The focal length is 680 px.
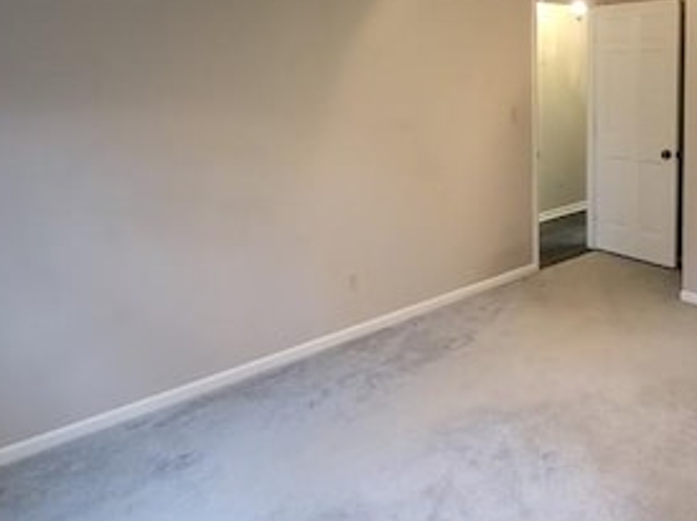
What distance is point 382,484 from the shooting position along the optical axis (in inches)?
111

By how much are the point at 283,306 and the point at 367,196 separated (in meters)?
0.78

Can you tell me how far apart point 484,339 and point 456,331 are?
21cm

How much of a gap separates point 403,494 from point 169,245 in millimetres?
1634

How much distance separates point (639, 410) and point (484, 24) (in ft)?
8.80

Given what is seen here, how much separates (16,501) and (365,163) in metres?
2.19

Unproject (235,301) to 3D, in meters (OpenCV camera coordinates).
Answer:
(-0.53, 0.18, 3.82)

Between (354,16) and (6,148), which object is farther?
(354,16)

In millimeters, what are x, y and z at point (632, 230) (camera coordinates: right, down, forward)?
(2282, -230, 5202)

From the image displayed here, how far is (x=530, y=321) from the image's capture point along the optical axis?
13.9 ft

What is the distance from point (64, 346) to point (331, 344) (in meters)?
1.36

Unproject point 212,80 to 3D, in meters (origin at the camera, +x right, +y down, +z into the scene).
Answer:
(-0.64, -0.91, 3.49)

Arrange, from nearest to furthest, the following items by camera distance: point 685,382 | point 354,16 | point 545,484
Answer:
point 545,484 < point 685,382 < point 354,16

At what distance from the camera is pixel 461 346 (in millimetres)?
3972

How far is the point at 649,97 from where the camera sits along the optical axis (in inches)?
188

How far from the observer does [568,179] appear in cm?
678

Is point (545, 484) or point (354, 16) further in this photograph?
point (354, 16)

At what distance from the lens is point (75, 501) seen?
303cm

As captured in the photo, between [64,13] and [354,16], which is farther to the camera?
[354,16]

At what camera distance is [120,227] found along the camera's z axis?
135 inches

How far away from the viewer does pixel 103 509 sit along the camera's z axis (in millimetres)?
2955

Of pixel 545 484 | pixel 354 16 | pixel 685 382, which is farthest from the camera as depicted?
pixel 354 16

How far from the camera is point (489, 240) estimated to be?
4829 mm
